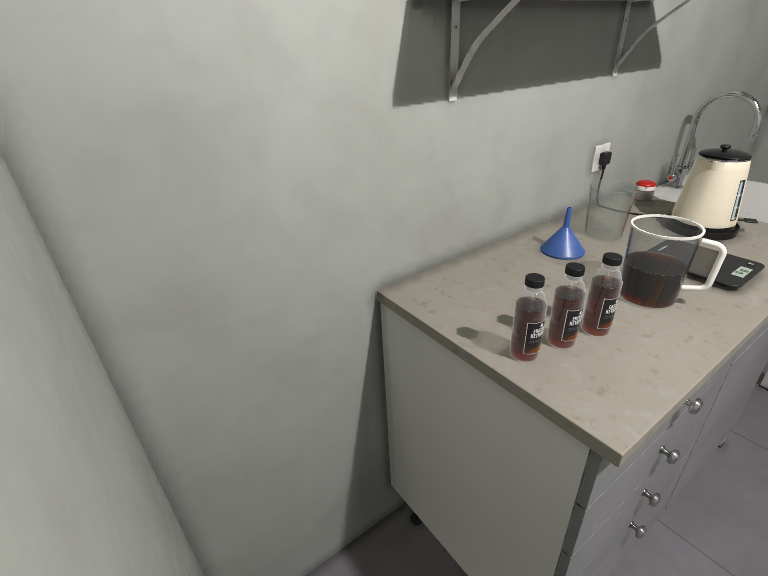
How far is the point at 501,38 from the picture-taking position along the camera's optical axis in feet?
3.20

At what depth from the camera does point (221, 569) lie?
1100 millimetres

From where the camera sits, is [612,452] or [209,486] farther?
[209,486]

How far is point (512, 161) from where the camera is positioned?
1.16 meters

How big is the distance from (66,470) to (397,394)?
919 millimetres

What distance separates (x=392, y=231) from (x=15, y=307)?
755mm

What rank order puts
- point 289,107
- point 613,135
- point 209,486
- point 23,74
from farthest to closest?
point 613,135 → point 209,486 → point 289,107 → point 23,74

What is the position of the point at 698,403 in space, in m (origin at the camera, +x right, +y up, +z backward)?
(0.587, -0.216, -0.802)

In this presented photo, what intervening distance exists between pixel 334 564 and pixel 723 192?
156.3cm

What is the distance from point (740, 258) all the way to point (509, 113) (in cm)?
67.3

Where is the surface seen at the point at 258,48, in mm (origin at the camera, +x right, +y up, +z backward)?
(-201, 383, -688)

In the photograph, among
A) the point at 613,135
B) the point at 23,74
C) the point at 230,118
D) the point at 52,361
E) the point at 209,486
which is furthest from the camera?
the point at 613,135

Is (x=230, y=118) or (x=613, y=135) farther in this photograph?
(x=613, y=135)

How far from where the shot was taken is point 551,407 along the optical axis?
2.273ft

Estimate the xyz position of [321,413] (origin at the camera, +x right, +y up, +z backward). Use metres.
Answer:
(-0.160, -0.321, -1.097)

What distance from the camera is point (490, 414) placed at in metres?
0.85

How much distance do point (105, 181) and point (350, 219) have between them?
1.457 feet

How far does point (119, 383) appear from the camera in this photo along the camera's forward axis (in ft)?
2.50

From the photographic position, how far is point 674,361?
773mm

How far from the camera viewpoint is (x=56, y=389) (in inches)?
13.80

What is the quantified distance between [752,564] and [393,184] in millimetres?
1567

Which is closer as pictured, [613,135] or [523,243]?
[523,243]

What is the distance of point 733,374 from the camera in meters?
1.09
